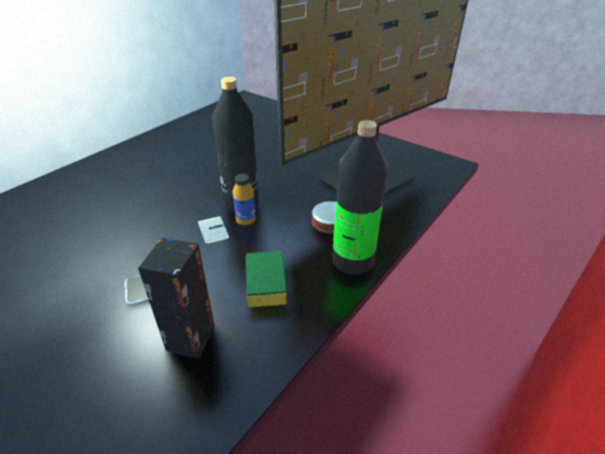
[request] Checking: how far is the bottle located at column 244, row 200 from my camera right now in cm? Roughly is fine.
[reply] approximately 95 cm
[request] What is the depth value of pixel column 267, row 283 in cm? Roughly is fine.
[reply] approximately 80 cm
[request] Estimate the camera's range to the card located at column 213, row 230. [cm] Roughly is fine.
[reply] approximately 98 cm
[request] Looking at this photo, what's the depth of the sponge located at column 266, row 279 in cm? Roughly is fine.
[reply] approximately 81 cm
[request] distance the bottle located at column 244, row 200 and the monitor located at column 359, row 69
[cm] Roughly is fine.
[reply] approximately 39 cm
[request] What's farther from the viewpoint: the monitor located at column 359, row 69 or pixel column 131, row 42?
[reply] pixel column 131, row 42
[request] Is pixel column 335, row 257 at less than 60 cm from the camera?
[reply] nope
